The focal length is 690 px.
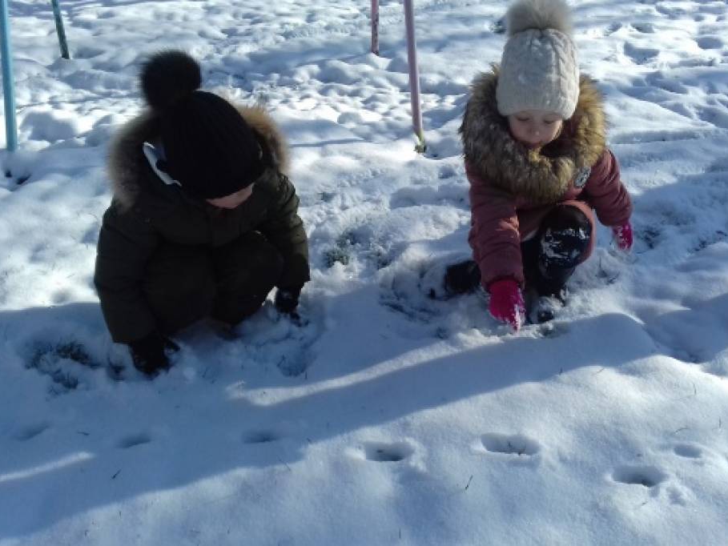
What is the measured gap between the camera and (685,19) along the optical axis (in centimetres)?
627

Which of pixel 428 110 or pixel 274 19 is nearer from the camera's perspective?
pixel 428 110

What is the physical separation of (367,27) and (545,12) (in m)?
4.31

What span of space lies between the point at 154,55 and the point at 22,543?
4.61ft

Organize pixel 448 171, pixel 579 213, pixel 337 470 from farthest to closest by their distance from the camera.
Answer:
pixel 448 171
pixel 579 213
pixel 337 470

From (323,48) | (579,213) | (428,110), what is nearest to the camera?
(579,213)

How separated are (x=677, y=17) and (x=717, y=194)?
3649 millimetres

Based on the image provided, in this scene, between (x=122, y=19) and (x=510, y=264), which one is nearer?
(x=510, y=264)

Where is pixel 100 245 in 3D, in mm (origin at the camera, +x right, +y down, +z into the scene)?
(-862, -91, 2313)

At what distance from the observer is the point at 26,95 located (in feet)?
16.2

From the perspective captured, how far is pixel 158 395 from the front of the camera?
242cm

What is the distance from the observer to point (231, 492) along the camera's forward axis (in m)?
2.01

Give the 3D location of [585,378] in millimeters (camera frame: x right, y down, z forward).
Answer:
(755, 358, 2335)

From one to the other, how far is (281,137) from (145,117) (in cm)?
45

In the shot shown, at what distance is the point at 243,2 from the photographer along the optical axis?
7.26 meters

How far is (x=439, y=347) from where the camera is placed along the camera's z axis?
2563mm

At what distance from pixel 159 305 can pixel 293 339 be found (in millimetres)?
516

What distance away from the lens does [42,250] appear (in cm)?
319

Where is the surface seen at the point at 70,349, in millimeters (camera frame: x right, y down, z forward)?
(-1094, 286, 2643)

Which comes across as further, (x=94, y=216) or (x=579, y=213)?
(x=94, y=216)

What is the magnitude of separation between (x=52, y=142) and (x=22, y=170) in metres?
0.42

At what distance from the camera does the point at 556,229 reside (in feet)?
8.35

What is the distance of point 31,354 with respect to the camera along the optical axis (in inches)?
103
